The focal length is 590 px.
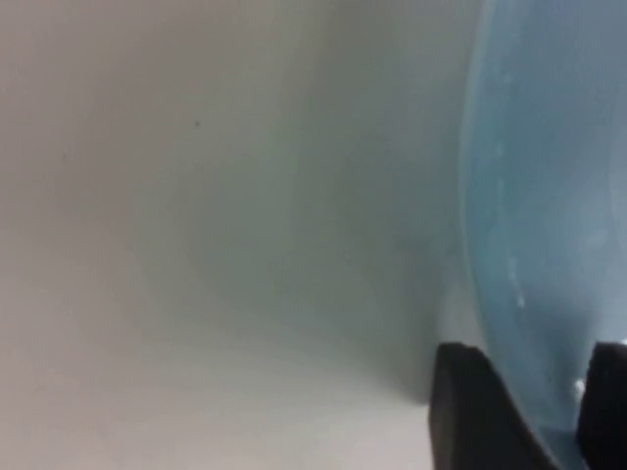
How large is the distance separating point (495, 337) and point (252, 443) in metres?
0.053

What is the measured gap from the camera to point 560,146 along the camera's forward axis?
115mm

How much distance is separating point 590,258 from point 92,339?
0.098 m

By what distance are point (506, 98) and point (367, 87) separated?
0.026 meters

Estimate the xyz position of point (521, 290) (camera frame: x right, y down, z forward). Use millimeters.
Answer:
(41, 10, 119)

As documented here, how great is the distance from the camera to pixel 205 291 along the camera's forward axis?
113 mm

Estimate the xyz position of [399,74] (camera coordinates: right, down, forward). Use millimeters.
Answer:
(15, -30, 109)

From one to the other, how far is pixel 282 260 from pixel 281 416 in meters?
0.032

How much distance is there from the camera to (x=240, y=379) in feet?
0.387

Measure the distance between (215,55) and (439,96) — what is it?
0.041m

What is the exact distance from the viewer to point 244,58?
0.344ft

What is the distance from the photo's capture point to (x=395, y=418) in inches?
4.87

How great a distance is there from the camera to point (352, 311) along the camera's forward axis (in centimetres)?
11.8

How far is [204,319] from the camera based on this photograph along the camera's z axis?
0.114 meters

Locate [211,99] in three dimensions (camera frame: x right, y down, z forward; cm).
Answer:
(-1.9, -2.5, 10.6)

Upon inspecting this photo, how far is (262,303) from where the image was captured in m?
0.115

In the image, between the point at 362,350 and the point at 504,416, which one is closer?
the point at 504,416

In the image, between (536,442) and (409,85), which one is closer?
(536,442)

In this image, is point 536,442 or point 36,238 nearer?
point 536,442

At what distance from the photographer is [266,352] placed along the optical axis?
0.117m
